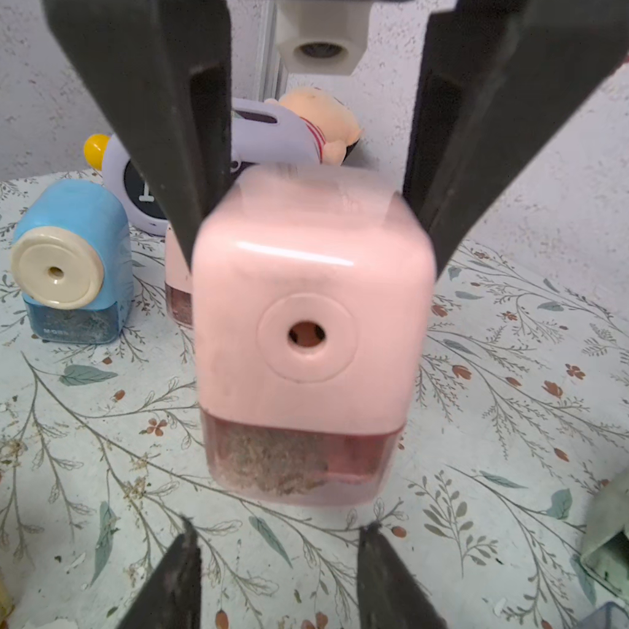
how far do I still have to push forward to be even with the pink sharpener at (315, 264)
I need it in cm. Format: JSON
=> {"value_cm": 0.7}
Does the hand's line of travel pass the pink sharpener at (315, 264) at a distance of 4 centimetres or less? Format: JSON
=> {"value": false}
